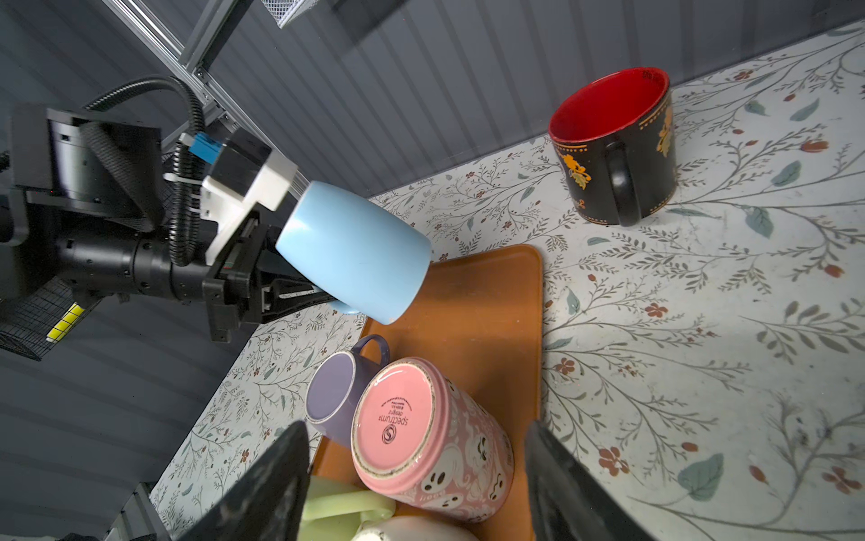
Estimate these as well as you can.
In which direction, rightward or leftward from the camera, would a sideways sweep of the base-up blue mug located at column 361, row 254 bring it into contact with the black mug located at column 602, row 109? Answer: Rightward
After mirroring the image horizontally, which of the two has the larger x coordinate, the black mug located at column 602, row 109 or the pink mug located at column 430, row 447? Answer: The pink mug
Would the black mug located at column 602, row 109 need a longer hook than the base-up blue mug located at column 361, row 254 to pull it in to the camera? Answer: Yes
